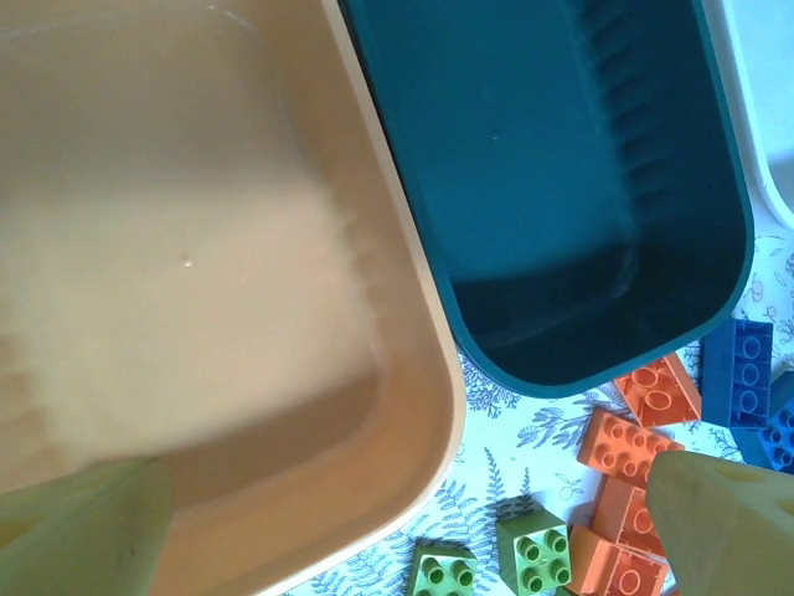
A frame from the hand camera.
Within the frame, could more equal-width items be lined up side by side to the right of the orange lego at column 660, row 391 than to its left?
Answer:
no
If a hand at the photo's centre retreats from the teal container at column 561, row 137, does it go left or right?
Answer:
left
